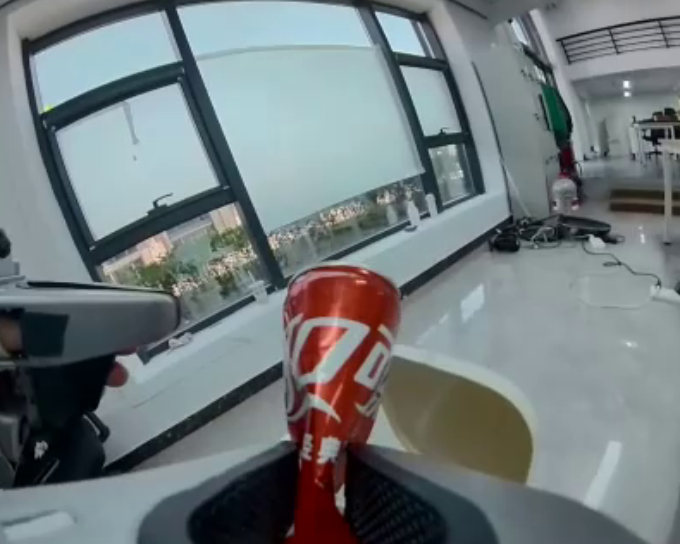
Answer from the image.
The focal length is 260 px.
Of the point at (185, 338) and the point at (531, 260), the one nearer the lens is the point at (185, 338).
The point at (401, 229) appears at a camera distance of 217 cm.
The range from the camera to the point at (236, 143) is 148 cm.
The point at (539, 260) lies at a distance from the point at (486, 226) of about 84 cm.
The camera's distance to the point at (486, 226) comes out to 244 cm.
The camera sees the point at (296, 205) at a depth of 172 cm.
